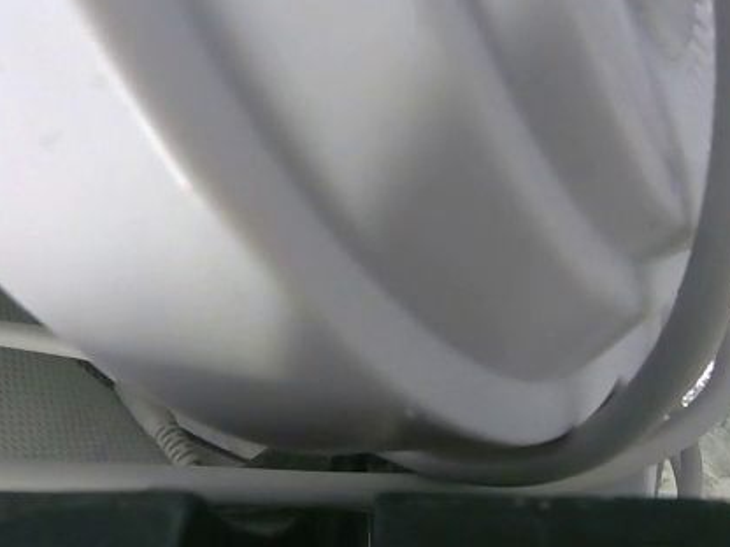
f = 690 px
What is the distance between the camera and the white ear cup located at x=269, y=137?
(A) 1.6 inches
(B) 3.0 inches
(A)
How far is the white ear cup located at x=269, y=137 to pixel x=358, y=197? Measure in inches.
0.3 inches
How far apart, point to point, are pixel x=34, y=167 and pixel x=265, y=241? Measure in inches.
0.5 inches
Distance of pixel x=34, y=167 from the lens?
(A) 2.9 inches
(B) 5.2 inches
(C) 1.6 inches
(C)
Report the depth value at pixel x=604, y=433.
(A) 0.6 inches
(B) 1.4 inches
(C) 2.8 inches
(C)
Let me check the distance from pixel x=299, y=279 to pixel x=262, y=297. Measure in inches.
0.1 inches
